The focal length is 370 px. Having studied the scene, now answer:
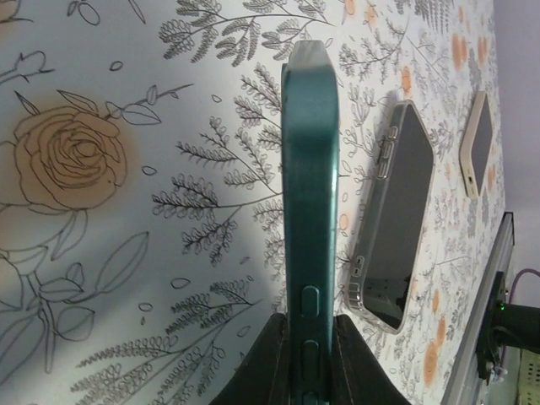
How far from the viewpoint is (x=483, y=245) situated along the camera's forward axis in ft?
1.69

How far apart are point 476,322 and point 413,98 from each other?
33.9 cm

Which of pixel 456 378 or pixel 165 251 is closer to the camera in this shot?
pixel 165 251

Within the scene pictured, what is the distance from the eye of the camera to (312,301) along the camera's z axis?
0.07 m

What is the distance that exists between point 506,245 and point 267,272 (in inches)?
27.50

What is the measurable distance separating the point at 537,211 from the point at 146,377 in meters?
0.84

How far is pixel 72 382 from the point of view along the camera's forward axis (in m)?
0.10

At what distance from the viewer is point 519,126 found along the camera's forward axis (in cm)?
67.1

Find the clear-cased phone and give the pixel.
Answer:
(392, 219)

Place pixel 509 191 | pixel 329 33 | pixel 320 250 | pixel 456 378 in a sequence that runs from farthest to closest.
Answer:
pixel 509 191 → pixel 456 378 → pixel 329 33 → pixel 320 250

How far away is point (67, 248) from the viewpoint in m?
0.10

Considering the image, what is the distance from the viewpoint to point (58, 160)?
95mm

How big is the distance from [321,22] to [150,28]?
0.334 ft

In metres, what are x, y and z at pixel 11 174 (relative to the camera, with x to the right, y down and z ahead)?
(-0.058, -0.006, 0.088)

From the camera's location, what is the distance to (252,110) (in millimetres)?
146

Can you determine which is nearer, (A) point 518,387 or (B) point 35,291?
(B) point 35,291

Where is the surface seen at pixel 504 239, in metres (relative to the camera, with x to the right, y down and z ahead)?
(0.447, 0.070, 0.655)

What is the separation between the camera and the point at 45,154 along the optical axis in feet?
0.30
